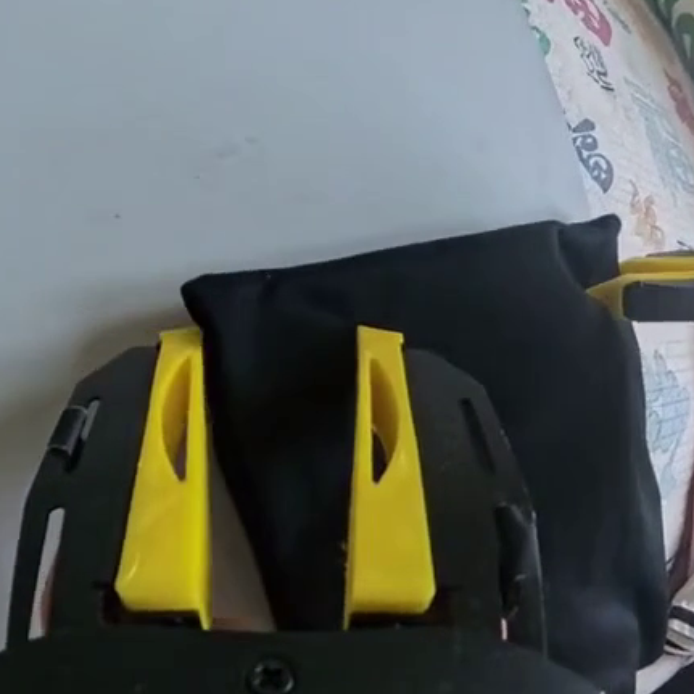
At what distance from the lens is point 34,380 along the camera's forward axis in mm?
182

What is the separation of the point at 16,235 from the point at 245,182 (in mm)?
131

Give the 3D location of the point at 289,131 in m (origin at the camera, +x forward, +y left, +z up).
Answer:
(0.261, 0.034, 0.135)

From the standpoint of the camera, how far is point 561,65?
44.4cm

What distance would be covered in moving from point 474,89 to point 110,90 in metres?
0.289

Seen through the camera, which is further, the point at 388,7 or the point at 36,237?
the point at 388,7

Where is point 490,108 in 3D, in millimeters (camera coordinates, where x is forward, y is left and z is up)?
(345, -128, 200)

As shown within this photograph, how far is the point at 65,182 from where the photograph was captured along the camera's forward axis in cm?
20.0

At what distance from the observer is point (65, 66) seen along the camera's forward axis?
20.5 cm

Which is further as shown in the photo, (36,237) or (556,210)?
(556,210)

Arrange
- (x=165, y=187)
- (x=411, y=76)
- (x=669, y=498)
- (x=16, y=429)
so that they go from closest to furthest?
1. (x=16, y=429)
2. (x=165, y=187)
3. (x=411, y=76)
4. (x=669, y=498)

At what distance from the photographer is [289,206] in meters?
0.253

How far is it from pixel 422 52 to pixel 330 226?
0.199 metres

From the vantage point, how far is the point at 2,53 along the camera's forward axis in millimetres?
187

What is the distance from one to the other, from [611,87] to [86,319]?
0.677 meters

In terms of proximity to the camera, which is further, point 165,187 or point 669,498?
point 669,498

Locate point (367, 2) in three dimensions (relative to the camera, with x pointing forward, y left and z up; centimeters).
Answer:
(31.5, -2.7, 28.9)

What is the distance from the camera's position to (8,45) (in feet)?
0.621

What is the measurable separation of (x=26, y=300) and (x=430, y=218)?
0.249m

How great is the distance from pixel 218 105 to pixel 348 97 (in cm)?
9.4

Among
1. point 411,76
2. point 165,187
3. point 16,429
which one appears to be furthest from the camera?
point 411,76

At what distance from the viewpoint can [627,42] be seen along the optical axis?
60.2 cm

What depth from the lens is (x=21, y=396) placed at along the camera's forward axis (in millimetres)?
178
